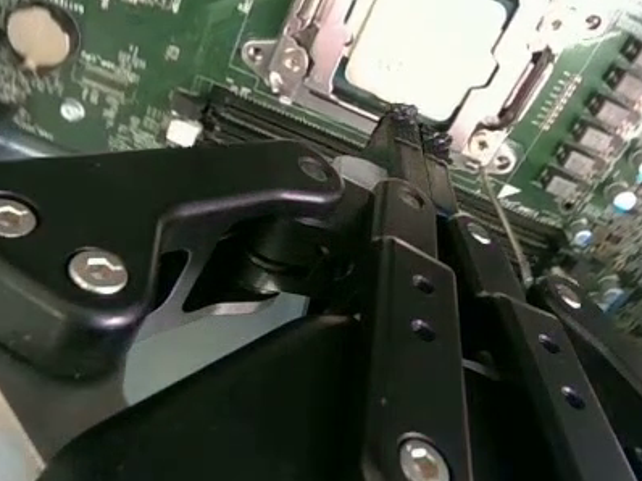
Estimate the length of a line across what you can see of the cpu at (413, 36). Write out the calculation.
Actual span: about 4.3 cm
Opposite edges: (370, 16), (491, 73)
Apparent span = sqrt((491 - 370)^2 + (73 - 16)^2) = 134 px
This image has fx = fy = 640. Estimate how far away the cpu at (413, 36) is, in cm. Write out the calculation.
Distance from the camera = focal length * actual span / apparent span = 640 * 4.3 / 134 = 20.5 cm
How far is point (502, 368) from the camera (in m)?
0.09
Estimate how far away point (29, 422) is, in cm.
6.5
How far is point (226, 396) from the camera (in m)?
0.07
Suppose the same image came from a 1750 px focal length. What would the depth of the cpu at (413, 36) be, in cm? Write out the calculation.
Distance from the camera = focal length * actual span / apparent span = 1750 * 4.3 / 134 = 56.2 cm
